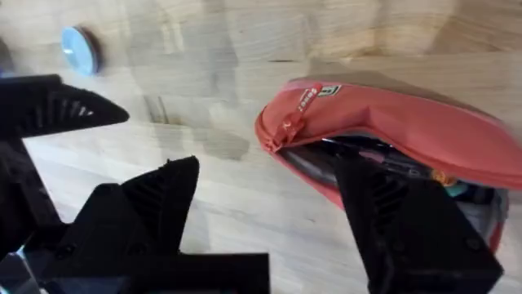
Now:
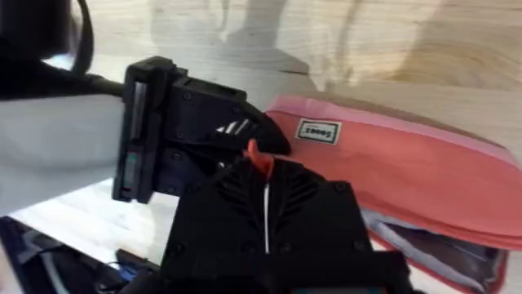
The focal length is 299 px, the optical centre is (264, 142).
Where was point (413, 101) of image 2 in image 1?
[388, 73]
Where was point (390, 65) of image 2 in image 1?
[363, 43]
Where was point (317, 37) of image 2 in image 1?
[296, 27]
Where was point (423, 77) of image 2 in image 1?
[394, 49]
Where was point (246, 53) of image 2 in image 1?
[239, 49]
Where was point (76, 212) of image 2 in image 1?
hidden
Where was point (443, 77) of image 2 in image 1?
[411, 47]
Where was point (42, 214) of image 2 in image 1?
hidden
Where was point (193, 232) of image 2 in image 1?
on the gripper
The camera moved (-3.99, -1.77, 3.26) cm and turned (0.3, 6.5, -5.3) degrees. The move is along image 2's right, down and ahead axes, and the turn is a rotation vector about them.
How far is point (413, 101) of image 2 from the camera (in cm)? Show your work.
Match in image 1: (388, 73)
Lens distortion: small
With the camera's turn undone = (388, 73) rotated by (-0.3, -6.5, 5.3) degrees = (355, 87)
Parallax in x = 355 - 413 = -58 px
Pixels from centre = 355 - 264 = 91 px
Depth = (focal length * move right - pixels from centre * move ahead) / parallax = (299 * (-3.99) - 91 * 3.26) / (-58) = (-1193.01 - 296.66) / (-58) = -1489.67 / (-58) = 25.7 cm
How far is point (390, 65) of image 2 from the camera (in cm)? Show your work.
Match in image 1: (363, 43)
Lens distortion: small
With the camera's turn undone = (363, 43) rotated by (-0.3, -6.5, 5.3) degrees = (335, 56)
Parallax in x = 335 - 390 = -55 px
Pixels from centre = 335 - 264 = 71 px
Depth = (focal length * move right - pixels from centre * move ahead) / parallax = (299 * (-3.99) - 71 * 3.26) / (-55) = (-1193.01 - 231.46) / (-55) = -1424.47 / (-55) = 25.9 cm
